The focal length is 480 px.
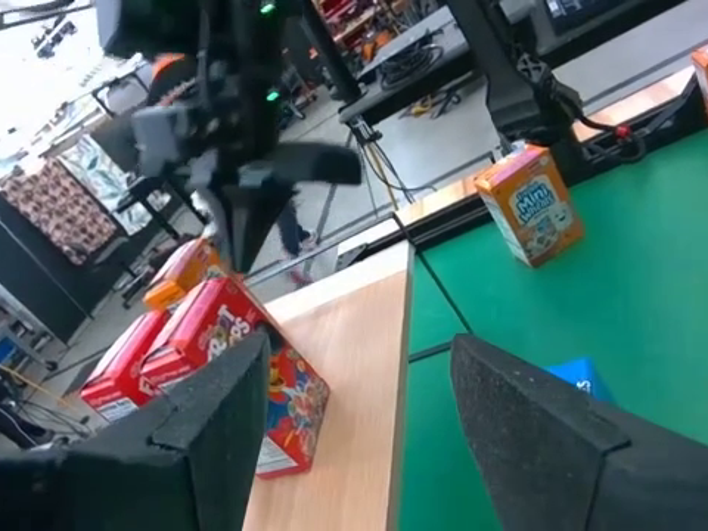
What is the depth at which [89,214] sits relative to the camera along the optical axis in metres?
4.906

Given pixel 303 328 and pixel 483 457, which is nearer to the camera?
pixel 483 457

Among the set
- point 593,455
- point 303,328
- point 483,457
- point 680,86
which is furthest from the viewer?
point 680,86

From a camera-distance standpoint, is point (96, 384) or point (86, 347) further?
point (86, 347)

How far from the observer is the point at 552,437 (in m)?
0.070

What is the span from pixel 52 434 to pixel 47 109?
10.605 ft

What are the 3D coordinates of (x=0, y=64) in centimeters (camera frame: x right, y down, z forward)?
(-337.7, -192.9, 430.0)

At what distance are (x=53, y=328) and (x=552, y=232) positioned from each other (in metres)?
5.541

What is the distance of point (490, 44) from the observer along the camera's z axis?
1.842 feet

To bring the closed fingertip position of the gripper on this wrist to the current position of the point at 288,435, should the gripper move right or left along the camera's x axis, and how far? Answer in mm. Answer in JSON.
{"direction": "left", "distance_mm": 44}

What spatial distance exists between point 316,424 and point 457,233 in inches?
18.01

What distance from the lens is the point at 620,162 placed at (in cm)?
62.7

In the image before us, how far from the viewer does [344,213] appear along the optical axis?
3.508 metres

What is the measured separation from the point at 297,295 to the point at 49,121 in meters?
5.251

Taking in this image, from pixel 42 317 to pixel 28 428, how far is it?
7.151ft

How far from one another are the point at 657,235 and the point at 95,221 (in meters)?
5.432

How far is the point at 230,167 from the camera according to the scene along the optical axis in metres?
0.342

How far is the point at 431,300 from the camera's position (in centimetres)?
63.7

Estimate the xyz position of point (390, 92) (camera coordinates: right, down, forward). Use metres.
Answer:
(0.081, -0.395, 1.101)

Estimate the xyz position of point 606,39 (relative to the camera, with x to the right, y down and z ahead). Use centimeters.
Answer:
(48.1, -43.3, 94.7)

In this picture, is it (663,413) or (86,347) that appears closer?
(663,413)

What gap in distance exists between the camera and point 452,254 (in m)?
0.693

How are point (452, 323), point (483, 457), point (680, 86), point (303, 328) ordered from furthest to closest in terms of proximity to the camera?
1. point (680, 86)
2. point (452, 323)
3. point (303, 328)
4. point (483, 457)

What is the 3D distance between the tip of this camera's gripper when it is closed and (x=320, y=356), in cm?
30.1

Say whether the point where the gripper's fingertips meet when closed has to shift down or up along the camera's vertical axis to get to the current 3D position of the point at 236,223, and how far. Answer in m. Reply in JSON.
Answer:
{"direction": "up", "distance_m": 0.052}

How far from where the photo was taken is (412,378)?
544 millimetres

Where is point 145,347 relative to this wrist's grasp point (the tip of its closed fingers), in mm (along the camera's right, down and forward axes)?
(-145, 36, 206)
